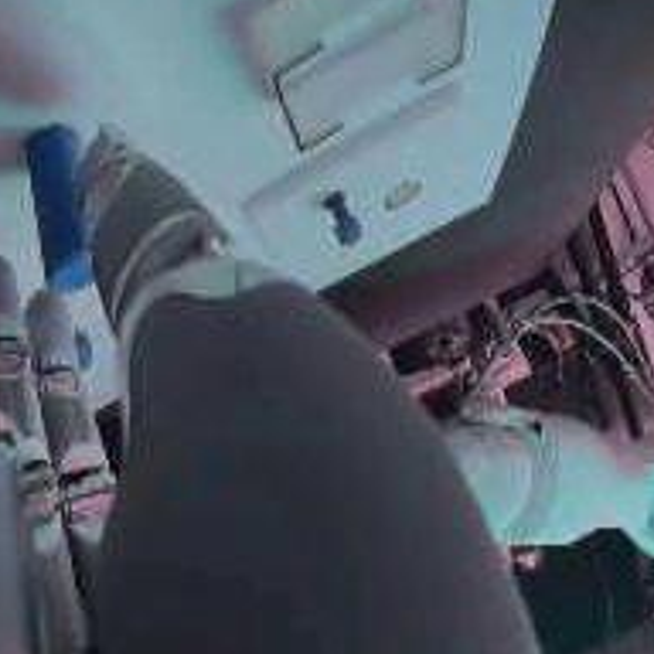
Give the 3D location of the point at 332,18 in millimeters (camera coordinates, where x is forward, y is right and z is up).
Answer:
(125, 5, 70)

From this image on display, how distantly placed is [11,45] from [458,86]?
0.581 ft

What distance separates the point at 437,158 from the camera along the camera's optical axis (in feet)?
0.825

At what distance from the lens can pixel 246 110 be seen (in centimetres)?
15.7

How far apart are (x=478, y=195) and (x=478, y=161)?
0.057 meters

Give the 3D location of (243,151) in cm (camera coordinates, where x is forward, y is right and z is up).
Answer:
(17.6, -3.0, 5.5)

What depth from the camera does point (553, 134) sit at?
1.023ft

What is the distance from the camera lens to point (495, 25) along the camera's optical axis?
0.566 feet

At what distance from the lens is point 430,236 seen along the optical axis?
37.9cm

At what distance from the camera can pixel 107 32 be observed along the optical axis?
0.098 metres

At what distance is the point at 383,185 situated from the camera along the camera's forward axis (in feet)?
0.815

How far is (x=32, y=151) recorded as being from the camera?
109 mm

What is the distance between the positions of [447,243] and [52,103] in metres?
0.357

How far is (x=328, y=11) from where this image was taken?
4.83 inches

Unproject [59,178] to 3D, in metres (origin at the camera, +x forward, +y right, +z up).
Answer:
(0.108, -0.069, 0.034)
